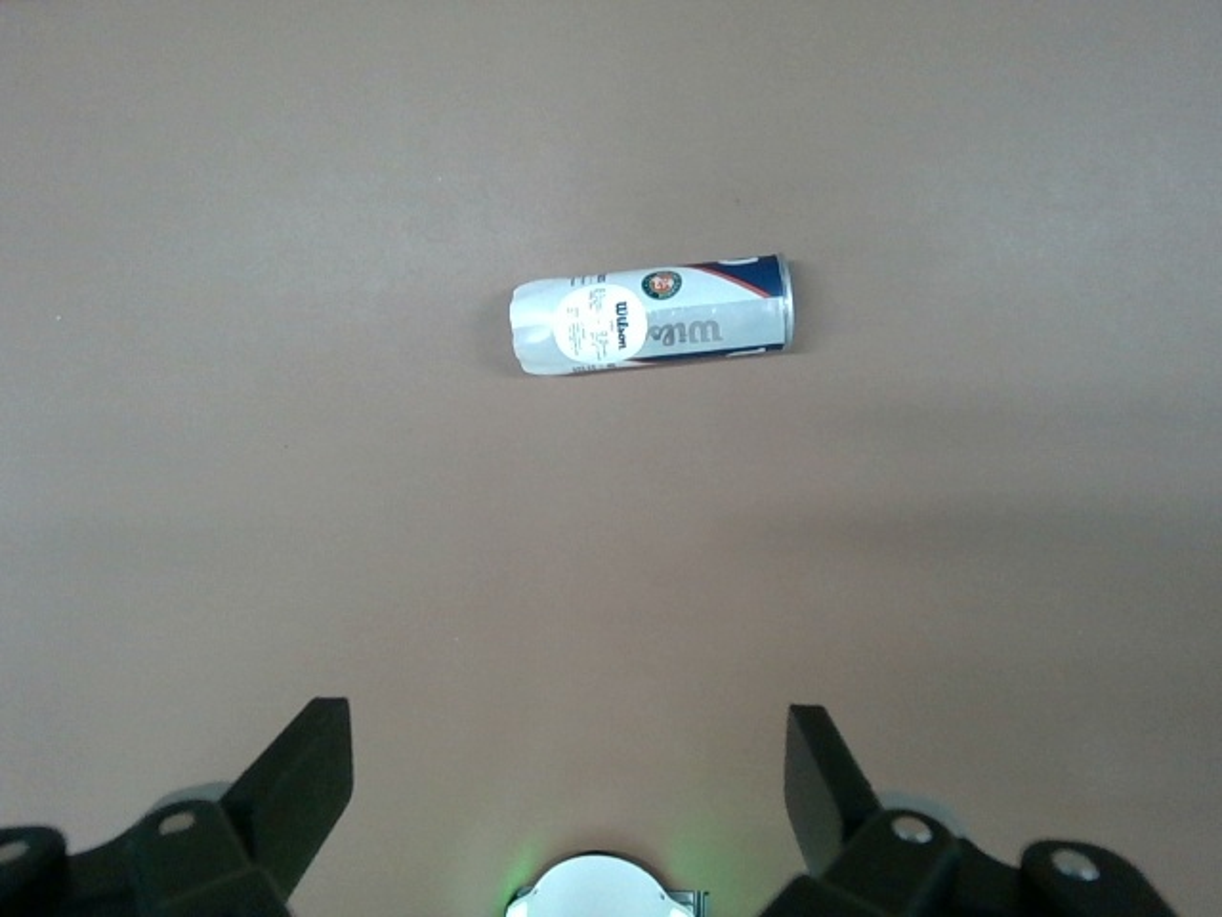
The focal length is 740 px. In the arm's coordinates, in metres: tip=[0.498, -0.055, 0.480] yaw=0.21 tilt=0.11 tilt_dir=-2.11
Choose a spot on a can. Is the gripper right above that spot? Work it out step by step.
Can: at (655, 316)
Where the gripper would land: (645, 445)
Offset right in the picture ≈ 0.012 m
Offset up in the picture ≈ 0.107 m
Picture right, in the arm's axes = (cos(yaw), sin(yaw)) = (cos(0.21), sin(0.21)) = (0.978, 0.208)
Picture up, in the arm's axes = (-sin(yaw), cos(yaw)) = (-0.208, 0.978)
Move = offset right × picture right + offset up × picture up = 0.012 × (0.978, 0.208) + 0.107 × (-0.208, 0.978) = (-0.011, 0.107) m
Target = tip + move = (0.498, -0.055) + (-0.011, 0.107) = (0.487, 0.052) m
Distance to move = √((-0.011)² + 0.107²) = 0.108 m
Lined up (within 0.02 m)? 0.108 ≥ 0.02, so no
